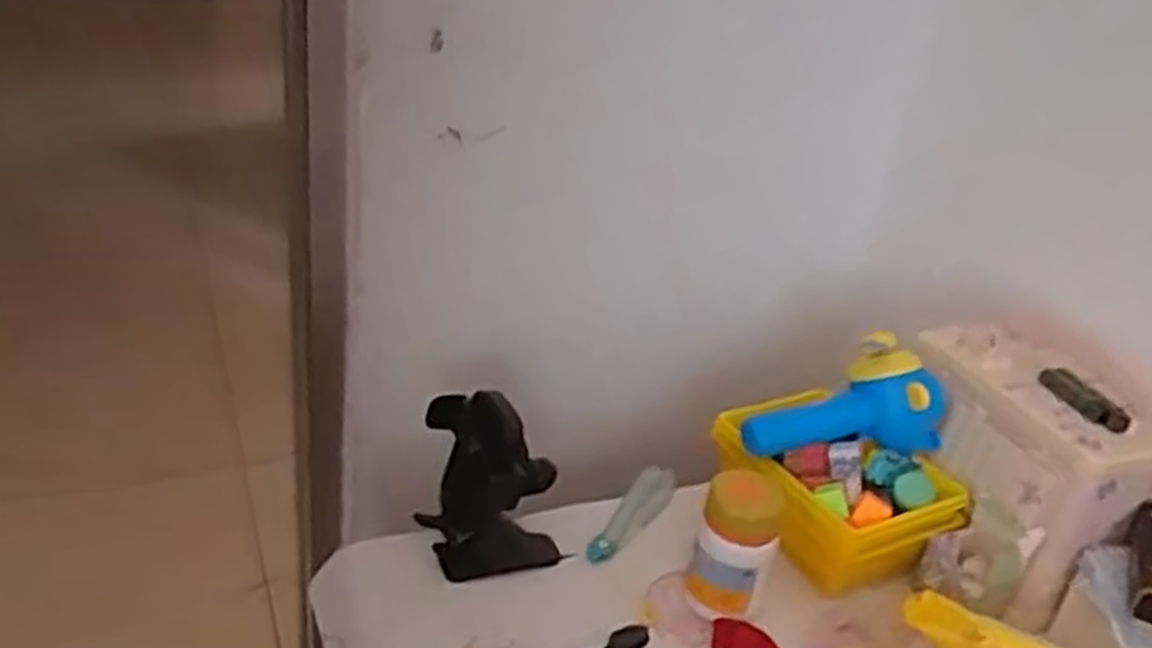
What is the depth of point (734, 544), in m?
0.608
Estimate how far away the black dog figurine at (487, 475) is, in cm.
66.7
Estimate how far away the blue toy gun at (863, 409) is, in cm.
69.2
